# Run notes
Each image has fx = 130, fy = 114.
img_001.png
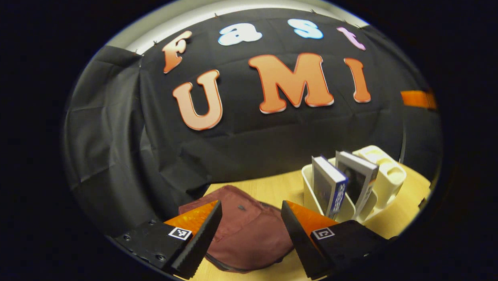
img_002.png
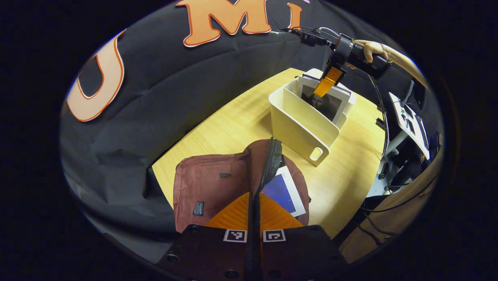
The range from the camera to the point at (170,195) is 16 inches.
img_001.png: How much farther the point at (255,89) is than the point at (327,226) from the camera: 19 inches.
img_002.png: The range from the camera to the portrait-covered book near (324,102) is 13 inches.
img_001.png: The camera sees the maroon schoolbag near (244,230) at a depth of 12 inches.
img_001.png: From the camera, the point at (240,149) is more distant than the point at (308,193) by 12 inches.
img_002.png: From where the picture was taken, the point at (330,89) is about 11 inches away.
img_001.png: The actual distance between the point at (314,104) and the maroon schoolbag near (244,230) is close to 25 inches.
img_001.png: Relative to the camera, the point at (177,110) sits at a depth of 24 inches.
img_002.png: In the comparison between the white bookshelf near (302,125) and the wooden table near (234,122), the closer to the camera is the white bookshelf.
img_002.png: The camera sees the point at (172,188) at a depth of 17 inches.
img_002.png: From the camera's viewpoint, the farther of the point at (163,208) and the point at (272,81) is the point at (272,81).
